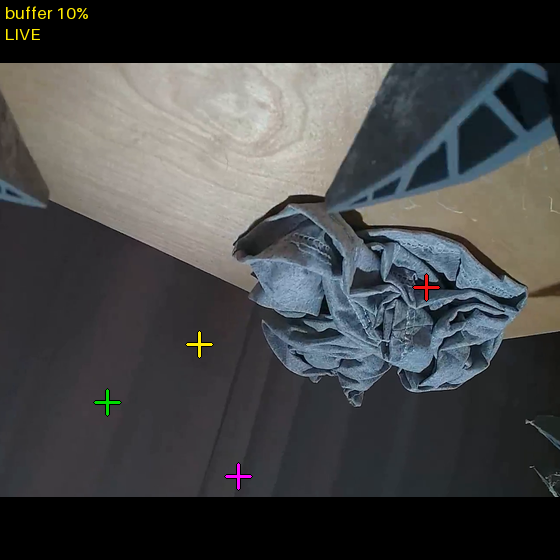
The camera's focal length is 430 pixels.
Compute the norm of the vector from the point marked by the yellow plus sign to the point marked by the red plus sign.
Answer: approx. 694 mm
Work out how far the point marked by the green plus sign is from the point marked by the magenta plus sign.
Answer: approx. 327 mm
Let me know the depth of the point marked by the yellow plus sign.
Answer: approx. 912 mm
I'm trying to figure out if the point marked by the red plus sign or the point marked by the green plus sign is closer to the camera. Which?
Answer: the point marked by the red plus sign
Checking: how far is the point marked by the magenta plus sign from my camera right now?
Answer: approx. 876 mm
